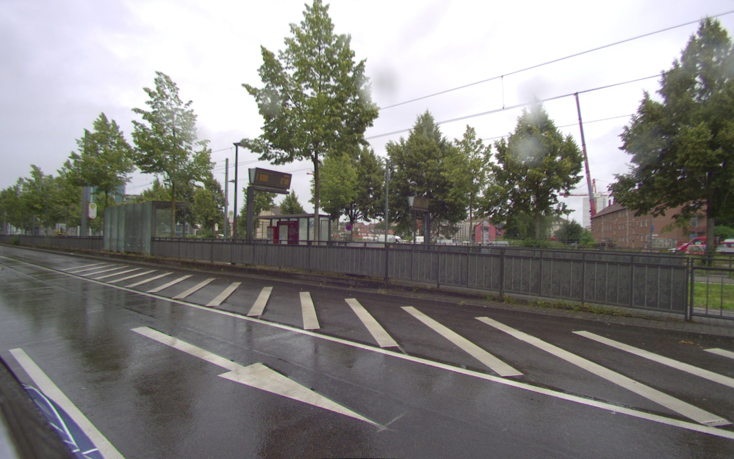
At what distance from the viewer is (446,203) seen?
113 feet

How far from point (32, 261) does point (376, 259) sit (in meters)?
23.7

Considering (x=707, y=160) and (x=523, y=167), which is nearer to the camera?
(x=707, y=160)

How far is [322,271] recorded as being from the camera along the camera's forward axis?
10.8 m

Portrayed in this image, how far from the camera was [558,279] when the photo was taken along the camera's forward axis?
693cm

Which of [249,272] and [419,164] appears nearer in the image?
[249,272]

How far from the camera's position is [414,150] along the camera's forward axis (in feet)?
109

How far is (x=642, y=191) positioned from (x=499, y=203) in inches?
370

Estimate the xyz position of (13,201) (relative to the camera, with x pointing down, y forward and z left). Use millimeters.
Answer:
(-2894, 43063, 39261)

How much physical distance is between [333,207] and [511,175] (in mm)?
13801

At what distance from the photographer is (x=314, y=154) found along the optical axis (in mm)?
11535

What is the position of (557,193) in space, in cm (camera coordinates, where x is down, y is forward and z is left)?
(-259, 2948, -1517)

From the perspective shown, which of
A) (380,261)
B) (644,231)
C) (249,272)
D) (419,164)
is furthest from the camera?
(644,231)

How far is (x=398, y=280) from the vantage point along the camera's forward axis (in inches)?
360

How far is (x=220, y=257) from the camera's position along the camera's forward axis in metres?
14.4

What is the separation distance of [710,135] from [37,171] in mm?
52688

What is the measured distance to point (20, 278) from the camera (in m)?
13.5

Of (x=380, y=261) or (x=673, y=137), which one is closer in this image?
(x=380, y=261)

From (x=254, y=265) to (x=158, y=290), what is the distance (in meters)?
3.19

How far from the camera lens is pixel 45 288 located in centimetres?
1111

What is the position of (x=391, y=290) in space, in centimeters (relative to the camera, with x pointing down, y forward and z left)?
(136, 858, -69)

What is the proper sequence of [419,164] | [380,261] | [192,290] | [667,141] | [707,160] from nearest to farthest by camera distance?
[380,261]
[192,290]
[707,160]
[667,141]
[419,164]

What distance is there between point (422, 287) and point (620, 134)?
25.2m
